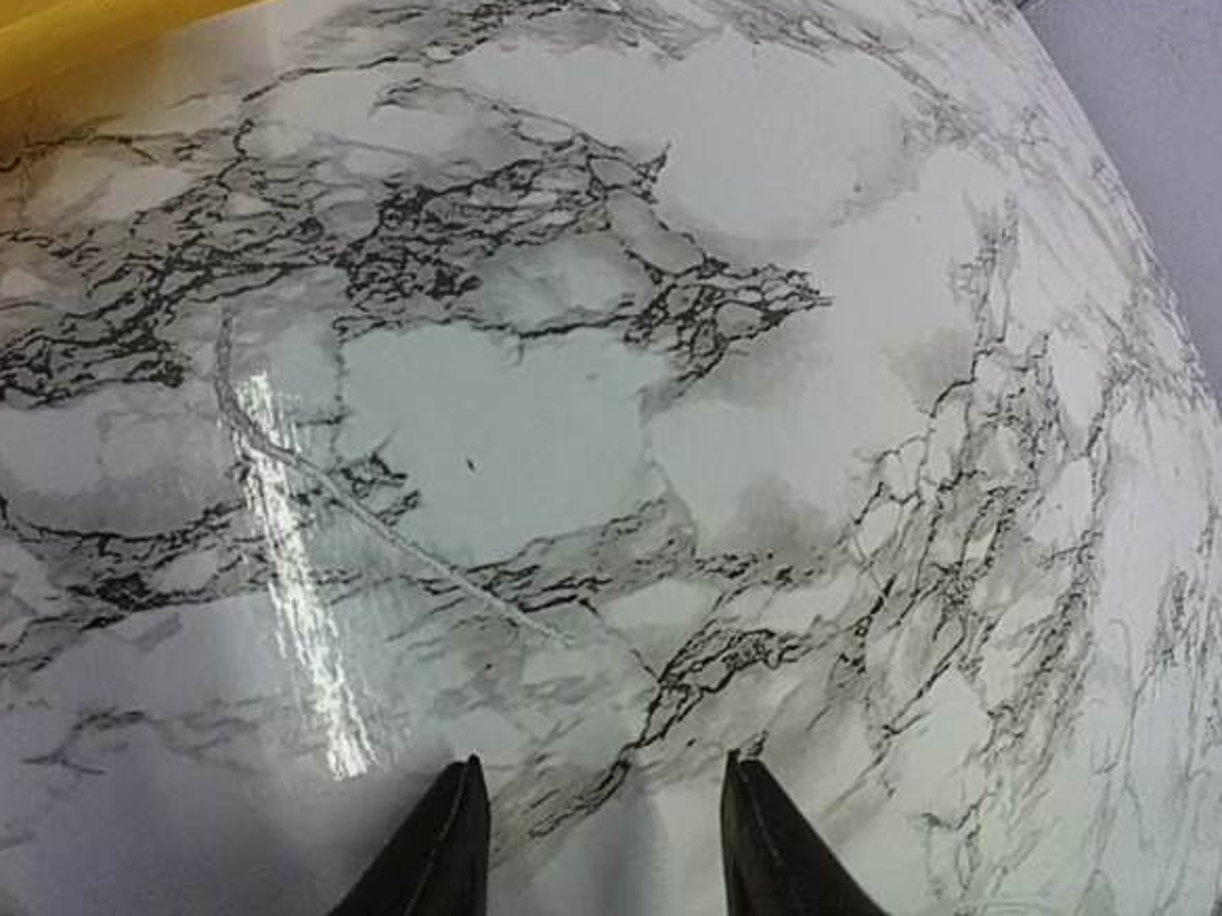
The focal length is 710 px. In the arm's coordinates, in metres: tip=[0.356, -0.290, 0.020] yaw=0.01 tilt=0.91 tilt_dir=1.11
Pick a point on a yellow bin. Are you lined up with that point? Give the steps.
Yellow bin: pixel (42, 3)
Where the gripper would land, going straight down: (560, 783)
Error right in the image: about -0.098 m
Error up in the image: about 0.095 m
Image right, in the arm's axes = (cos(yaw), sin(yaw)) = (cos(0.01), sin(0.01)) = (1.000, 0.010)
Image up, in the arm's axes = (-sin(yaw), cos(yaw)) = (-0.010, 1.000)
Move = error right * image right + error up * image up = -0.098 * (1.000, 0.010) + 0.095 * (-0.010, 1.000) = (-0.099, 0.094) m
New position = tip + move = (0.356, -0.290) + (-0.099, 0.094) = (0.257, -0.196) m
Distance to move = sqrt((-0.099)^2 + 0.094^2) = 0.137 m
Lined up (within 0.02 m)? 0.137 >= 0.02, so no
